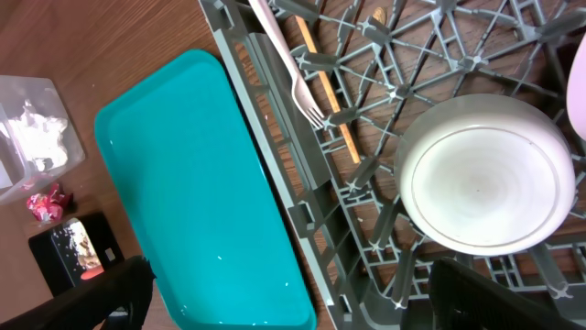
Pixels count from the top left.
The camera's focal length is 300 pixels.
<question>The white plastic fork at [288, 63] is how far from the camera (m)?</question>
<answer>~0.292 m</answer>
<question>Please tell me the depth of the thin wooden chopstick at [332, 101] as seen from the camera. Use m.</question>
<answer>~0.287 m</answer>
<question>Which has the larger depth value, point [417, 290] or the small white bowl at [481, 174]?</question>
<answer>point [417, 290]</answer>
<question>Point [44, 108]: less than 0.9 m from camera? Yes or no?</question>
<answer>yes</answer>
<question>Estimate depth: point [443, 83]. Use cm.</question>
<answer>~26.2 cm</answer>
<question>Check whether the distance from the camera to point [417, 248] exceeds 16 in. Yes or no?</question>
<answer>no</answer>
